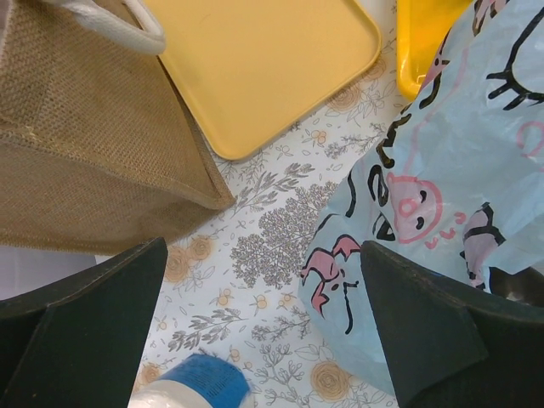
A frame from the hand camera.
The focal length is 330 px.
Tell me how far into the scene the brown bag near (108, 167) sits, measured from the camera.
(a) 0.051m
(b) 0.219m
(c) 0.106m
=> (b)
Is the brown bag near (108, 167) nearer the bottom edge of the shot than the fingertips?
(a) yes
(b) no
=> (b)
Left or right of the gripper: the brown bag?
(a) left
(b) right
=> (a)
